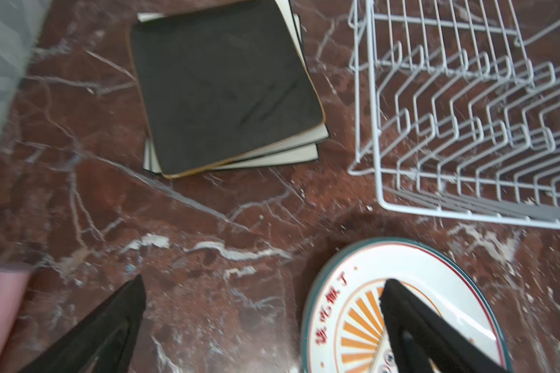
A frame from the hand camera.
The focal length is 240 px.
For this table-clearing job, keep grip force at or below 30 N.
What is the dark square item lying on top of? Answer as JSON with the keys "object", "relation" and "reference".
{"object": "dark square item", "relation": "on top of", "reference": "whitish flat square items"}
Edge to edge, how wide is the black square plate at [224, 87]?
Side to side, the width of the black square plate at [224, 87] is about 209 mm.
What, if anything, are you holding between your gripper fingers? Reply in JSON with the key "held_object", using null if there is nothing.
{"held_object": null}
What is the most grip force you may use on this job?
I may use at most 30 N of grip force.
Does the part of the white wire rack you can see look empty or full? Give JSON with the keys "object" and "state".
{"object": "white wire rack", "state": "empty"}
